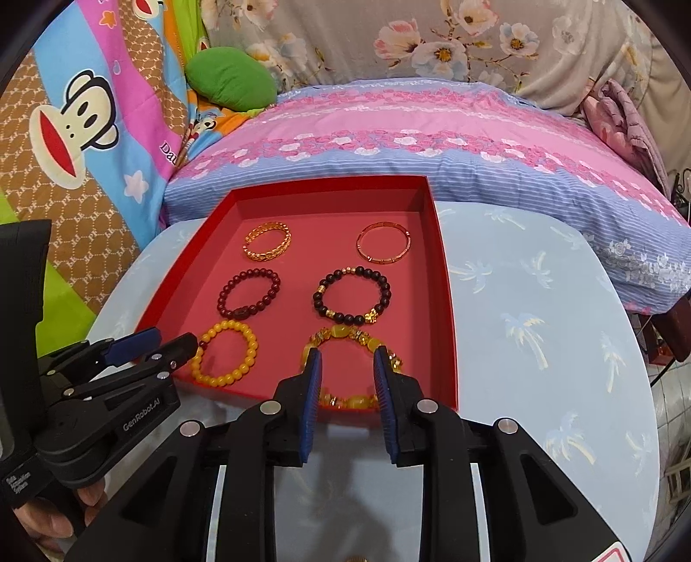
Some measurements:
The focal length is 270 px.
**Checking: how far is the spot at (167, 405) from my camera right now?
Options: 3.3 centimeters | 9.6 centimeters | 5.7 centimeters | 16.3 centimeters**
9.6 centimeters

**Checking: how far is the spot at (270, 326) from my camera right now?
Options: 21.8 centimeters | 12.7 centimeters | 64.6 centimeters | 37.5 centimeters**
21.8 centimeters

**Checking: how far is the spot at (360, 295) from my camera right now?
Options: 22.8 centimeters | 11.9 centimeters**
22.8 centimeters

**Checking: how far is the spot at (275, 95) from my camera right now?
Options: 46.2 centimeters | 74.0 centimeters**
74.0 centimeters

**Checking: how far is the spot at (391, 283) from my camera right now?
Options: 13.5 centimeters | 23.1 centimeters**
23.1 centimeters

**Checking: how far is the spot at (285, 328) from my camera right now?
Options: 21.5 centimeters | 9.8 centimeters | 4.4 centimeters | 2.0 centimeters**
21.5 centimeters

